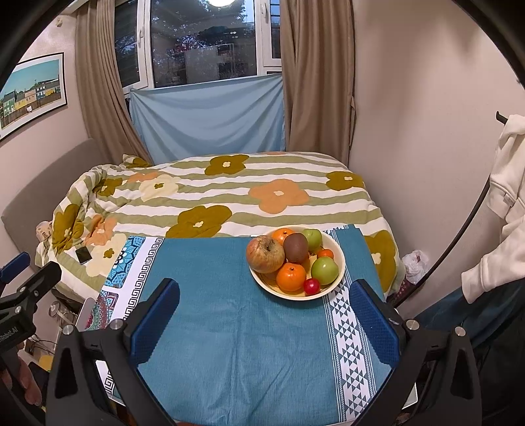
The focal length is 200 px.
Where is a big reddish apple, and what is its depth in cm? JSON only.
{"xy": [265, 254], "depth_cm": 34.9}
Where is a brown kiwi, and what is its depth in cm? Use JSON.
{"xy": [295, 247], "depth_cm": 37.7}
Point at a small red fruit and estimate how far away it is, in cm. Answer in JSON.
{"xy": [310, 286], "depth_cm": 34.5}
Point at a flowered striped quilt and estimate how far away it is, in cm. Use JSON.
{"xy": [229, 193], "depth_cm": 99.3}
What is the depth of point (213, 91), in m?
1.28
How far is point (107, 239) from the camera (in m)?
0.78
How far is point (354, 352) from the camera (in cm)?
27.0
